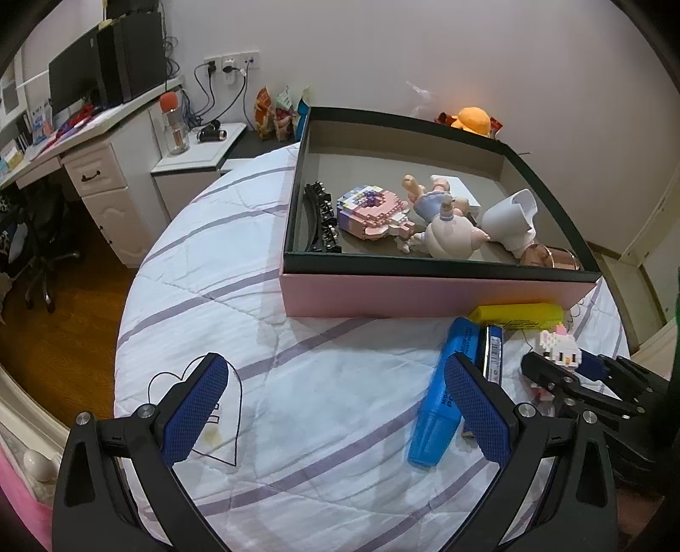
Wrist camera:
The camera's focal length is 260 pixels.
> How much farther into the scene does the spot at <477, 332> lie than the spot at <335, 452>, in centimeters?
It's 4.1 cm farther away.
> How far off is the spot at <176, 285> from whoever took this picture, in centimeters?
The camera is 17.0 cm from the spot at <176, 285>.
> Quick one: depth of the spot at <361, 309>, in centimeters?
About 16.3 cm.
